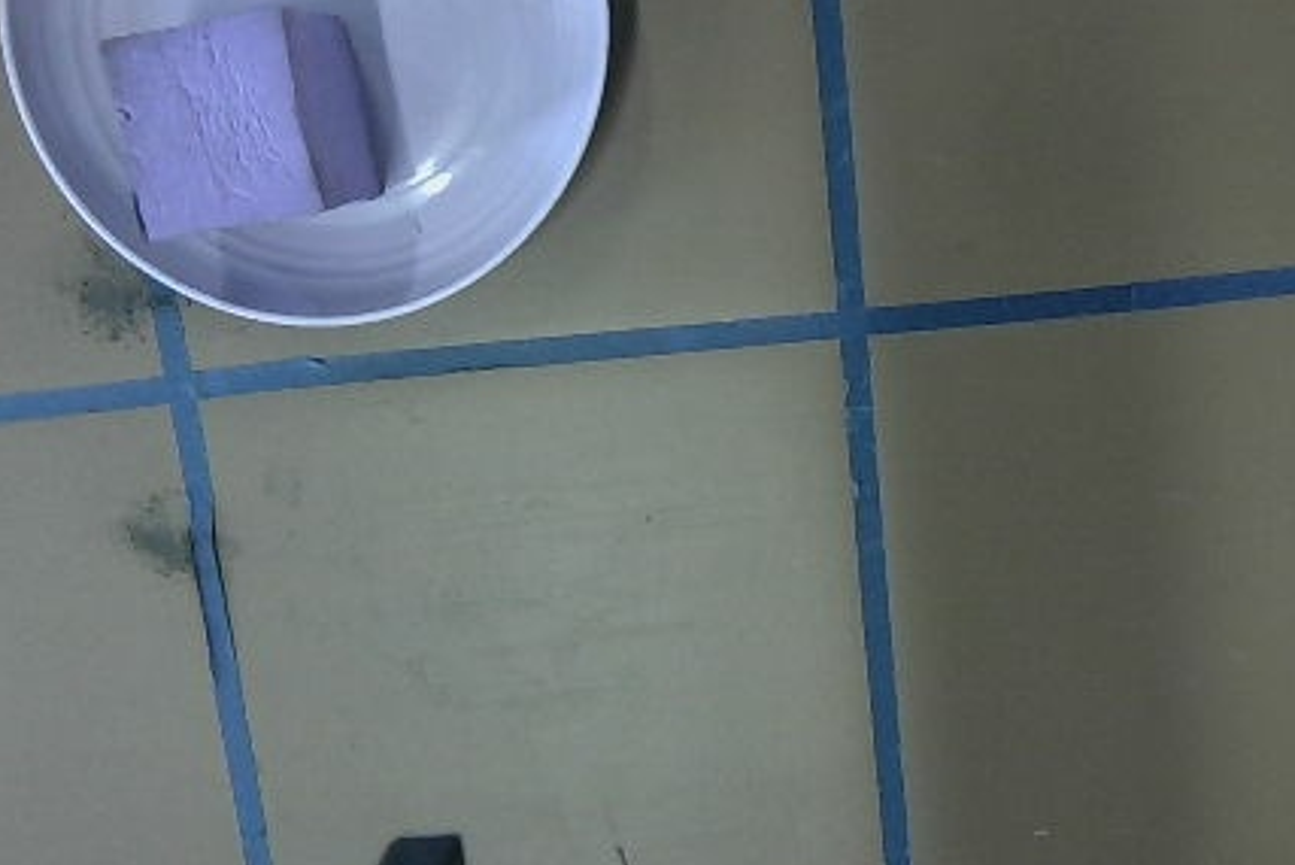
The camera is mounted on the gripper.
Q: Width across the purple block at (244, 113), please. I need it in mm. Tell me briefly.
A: Maybe 74 millimeters.
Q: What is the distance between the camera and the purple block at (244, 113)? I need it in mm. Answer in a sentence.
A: It's roughly 420 millimeters from the lens.
